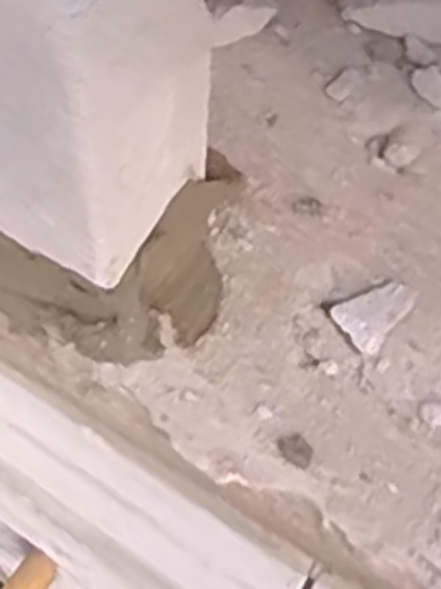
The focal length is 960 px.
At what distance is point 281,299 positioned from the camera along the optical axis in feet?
1.368

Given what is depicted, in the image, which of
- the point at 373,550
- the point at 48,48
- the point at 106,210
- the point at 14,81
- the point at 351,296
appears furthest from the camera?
the point at 351,296

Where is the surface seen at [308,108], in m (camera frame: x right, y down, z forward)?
(0.043, -0.090, 0.461)

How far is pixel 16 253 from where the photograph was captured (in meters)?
0.400

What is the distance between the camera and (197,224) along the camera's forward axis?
0.422 meters

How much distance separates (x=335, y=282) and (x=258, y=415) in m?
0.070

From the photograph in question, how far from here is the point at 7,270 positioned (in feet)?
1.345

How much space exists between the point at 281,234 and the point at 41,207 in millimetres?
129

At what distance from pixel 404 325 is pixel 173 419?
0.105m

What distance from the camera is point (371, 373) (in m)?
0.405

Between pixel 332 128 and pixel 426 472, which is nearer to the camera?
pixel 426 472

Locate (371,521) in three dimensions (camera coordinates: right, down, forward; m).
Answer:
(0.057, 0.086, 0.381)

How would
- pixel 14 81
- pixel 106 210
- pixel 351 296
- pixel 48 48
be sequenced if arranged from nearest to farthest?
pixel 48 48, pixel 14 81, pixel 106 210, pixel 351 296

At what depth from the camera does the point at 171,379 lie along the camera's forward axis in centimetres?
40.2

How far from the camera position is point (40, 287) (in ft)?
1.330

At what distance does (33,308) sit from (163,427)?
7.6 centimetres

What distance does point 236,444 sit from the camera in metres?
0.392

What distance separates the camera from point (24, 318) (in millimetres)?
414

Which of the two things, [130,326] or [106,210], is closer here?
[106,210]

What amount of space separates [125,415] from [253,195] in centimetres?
11.5

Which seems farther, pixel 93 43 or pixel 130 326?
pixel 130 326

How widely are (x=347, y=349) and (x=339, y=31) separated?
0.561 ft

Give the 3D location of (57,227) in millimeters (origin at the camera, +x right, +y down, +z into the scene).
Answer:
(-60, -24, 345)
